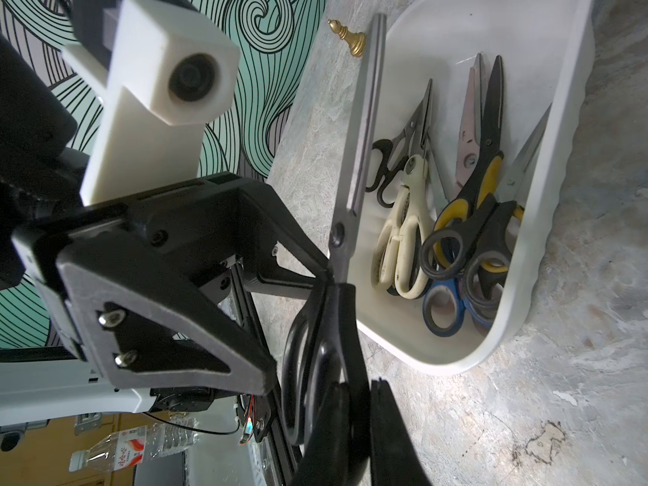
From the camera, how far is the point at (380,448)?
6.7 cm or so.
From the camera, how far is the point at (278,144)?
63.9 cm or so.
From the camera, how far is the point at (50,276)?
12.3 cm or so.
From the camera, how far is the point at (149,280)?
11.3 cm or so.
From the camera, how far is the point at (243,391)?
11.5 cm or so.
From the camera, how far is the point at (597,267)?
14.1 cm or so.
